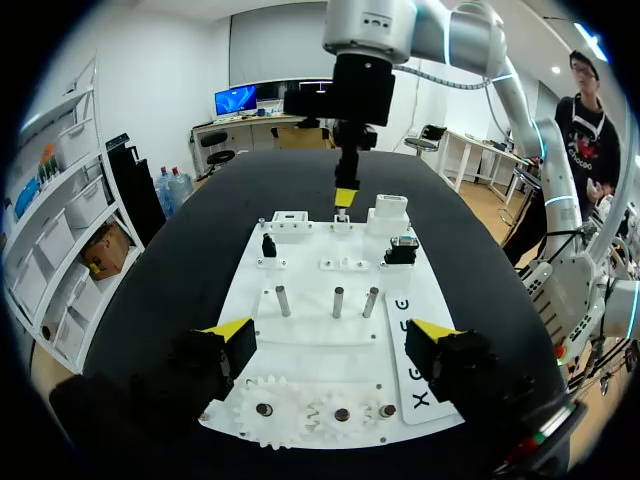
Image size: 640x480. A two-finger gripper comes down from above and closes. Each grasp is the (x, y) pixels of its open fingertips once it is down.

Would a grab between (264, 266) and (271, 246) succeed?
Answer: Yes

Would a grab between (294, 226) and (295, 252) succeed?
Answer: No

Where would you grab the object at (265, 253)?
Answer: [[264, 269], [277, 244]]

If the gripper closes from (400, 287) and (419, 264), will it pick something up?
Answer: No

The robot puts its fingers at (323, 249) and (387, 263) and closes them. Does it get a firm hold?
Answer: No

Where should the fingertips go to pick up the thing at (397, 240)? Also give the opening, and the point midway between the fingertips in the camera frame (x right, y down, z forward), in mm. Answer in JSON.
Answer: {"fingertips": [[368, 251], [428, 267]], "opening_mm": 80, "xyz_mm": [85, 18, 250]}

